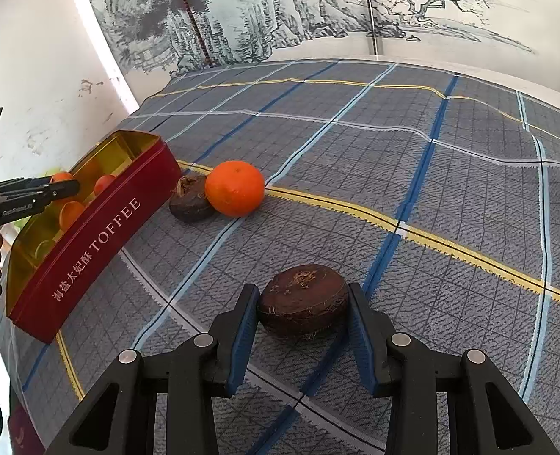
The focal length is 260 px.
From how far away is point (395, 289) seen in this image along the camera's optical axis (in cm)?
12.2

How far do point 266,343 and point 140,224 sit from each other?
0.165 metres

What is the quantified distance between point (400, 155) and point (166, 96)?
1.941 feet

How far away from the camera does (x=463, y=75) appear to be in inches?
10.78

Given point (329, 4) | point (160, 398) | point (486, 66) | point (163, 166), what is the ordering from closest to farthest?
point (160, 398)
point (163, 166)
point (486, 66)
point (329, 4)

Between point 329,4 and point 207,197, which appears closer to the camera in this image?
point 207,197

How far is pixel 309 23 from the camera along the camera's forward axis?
489 millimetres

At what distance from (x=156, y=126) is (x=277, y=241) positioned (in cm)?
37.0

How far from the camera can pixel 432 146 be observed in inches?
7.23

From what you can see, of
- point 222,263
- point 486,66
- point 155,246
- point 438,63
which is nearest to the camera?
point 222,263

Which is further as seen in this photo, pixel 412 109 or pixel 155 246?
pixel 412 109

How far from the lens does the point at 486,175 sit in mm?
148

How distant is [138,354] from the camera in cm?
6.7

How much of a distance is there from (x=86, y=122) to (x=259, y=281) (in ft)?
3.877

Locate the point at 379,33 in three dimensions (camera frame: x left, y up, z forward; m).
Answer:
(-0.220, 0.447, 0.444)

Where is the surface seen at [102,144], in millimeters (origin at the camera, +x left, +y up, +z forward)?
(253, 115, 293)

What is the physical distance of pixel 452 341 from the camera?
0.312ft

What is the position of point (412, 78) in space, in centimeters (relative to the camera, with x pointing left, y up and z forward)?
(-17.8, 20.5, 28.2)

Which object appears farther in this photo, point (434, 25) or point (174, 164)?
point (434, 25)

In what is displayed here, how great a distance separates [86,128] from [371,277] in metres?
1.230

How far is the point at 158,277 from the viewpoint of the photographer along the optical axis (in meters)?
0.172

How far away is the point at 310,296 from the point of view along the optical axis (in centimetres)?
10.2

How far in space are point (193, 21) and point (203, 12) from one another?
4.8 centimetres
